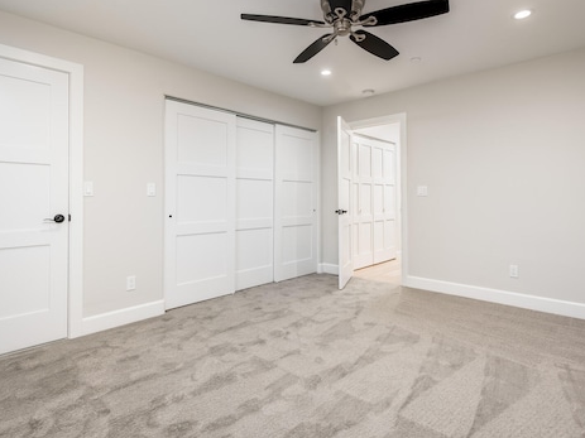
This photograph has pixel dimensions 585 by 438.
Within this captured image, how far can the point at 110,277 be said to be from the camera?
3.09 m

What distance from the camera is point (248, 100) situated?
4233 millimetres

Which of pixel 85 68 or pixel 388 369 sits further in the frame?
pixel 85 68

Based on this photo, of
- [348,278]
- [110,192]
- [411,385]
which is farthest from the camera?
[348,278]

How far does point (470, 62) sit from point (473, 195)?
1377mm

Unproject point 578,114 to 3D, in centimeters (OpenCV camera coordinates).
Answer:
(267, -97, 308)

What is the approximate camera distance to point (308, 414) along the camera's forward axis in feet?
5.54

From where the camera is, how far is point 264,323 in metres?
3.04

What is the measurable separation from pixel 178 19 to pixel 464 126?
307 centimetres

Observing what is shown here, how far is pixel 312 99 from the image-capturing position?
4817mm

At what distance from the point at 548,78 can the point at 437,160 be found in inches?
50.0

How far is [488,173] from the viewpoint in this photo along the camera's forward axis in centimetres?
364

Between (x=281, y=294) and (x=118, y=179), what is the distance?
208cm

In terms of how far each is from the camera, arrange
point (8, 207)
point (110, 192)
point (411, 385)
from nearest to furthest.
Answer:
point (411, 385), point (8, 207), point (110, 192)

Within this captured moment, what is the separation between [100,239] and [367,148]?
13.6 ft

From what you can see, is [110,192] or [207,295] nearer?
[110,192]

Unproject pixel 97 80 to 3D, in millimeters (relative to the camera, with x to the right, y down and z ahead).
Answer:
(-1661, -1185, 3062)

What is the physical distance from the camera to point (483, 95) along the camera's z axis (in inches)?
145

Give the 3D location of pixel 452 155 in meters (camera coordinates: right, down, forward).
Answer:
(1.88, -0.73, 3.91)

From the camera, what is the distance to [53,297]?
110 inches

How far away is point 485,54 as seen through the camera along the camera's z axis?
128 inches

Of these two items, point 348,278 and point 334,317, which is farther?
point 348,278

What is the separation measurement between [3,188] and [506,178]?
14.7 feet
